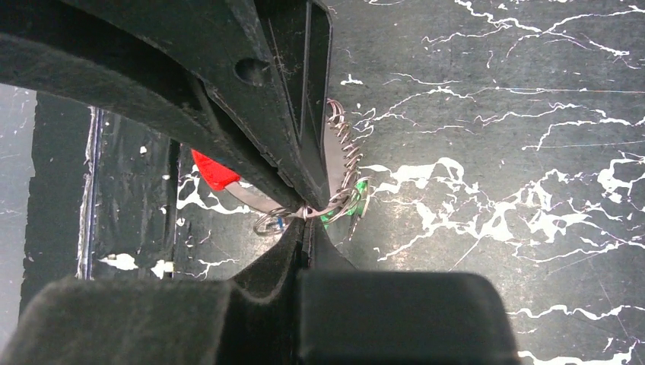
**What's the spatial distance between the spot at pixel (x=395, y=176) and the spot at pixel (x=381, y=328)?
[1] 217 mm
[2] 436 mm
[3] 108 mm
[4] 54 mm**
1

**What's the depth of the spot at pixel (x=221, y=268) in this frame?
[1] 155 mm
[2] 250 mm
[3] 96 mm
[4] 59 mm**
2

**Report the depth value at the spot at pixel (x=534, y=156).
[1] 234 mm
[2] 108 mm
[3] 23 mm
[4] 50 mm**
1

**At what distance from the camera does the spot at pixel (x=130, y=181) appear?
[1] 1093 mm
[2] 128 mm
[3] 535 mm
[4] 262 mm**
4

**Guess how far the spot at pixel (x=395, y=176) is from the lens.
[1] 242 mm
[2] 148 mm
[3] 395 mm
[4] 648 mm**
1

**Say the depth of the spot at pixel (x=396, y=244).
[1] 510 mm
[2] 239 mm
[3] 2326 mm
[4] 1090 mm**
2

